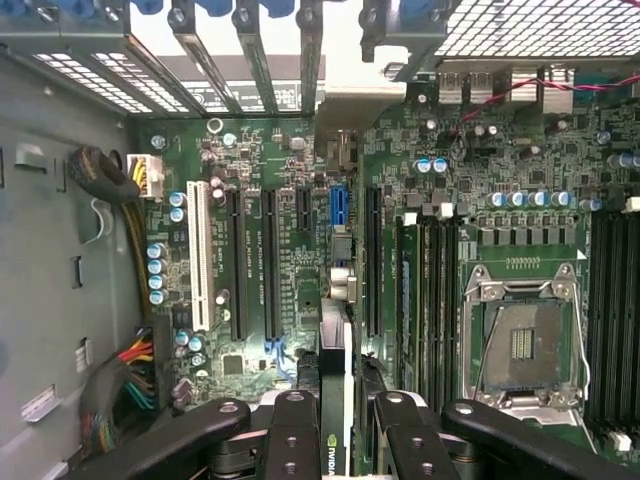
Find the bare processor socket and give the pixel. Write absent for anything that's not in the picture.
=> (520, 340)
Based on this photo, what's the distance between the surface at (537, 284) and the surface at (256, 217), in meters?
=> Around 0.178 meters.
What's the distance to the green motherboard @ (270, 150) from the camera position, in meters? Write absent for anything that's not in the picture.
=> Roughly 0.234 meters.
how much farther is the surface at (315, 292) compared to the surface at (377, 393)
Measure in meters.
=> Close to 0.124 meters.
